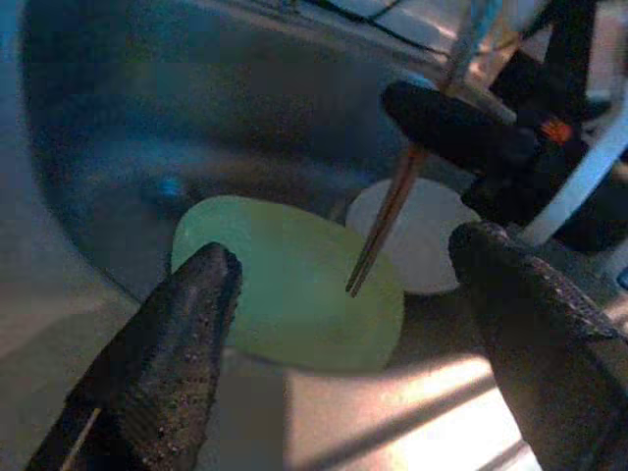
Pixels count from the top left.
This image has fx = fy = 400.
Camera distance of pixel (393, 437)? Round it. 11cm
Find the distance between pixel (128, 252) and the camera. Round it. 33cm
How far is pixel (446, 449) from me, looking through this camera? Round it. 11cm
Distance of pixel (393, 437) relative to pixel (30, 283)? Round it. 10cm
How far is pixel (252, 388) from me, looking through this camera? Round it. 10cm
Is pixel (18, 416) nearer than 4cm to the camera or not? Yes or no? No
